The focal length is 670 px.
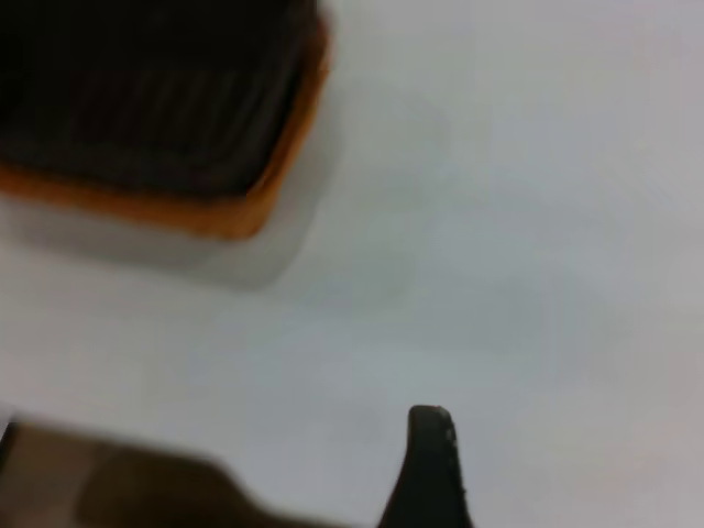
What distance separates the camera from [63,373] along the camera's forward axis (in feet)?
1.577

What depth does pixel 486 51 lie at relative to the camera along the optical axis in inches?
22.81

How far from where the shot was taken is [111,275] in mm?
510

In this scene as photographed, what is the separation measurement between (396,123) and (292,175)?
0.320ft

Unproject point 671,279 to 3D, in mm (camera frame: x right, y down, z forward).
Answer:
(238, 8, 493)

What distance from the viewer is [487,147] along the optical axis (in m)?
0.542

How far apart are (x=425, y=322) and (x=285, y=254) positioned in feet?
0.387

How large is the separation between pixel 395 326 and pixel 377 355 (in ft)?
0.085

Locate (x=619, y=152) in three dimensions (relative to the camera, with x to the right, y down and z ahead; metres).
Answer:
(0.218, -0.093, 0.537)

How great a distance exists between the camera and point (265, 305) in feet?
1.627

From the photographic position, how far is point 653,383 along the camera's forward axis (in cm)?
46.3

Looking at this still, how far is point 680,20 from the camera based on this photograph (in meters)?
0.586

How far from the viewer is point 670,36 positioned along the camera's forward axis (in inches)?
22.79

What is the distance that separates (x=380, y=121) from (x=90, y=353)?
28.9cm

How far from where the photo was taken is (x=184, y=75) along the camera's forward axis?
55.9cm

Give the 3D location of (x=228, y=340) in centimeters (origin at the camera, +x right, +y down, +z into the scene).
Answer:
(-8.5, 5.1, 48.6)

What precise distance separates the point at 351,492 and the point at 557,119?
13.23 inches

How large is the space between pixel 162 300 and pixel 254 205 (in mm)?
114
